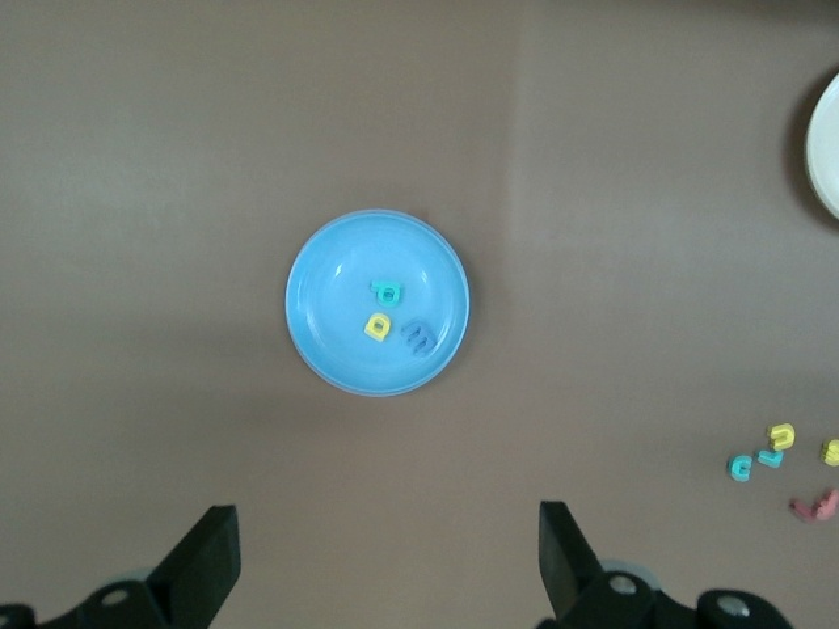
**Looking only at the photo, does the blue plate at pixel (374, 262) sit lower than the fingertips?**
No.

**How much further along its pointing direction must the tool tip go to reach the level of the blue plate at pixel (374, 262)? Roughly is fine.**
About 41 centimeters, forward only.

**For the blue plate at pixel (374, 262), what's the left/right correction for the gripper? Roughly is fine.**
I'd say 4 centimeters to the left.

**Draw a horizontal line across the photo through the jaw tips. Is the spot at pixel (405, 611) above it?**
No.

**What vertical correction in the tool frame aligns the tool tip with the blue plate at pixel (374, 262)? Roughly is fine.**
Roughly 9 centimeters up.

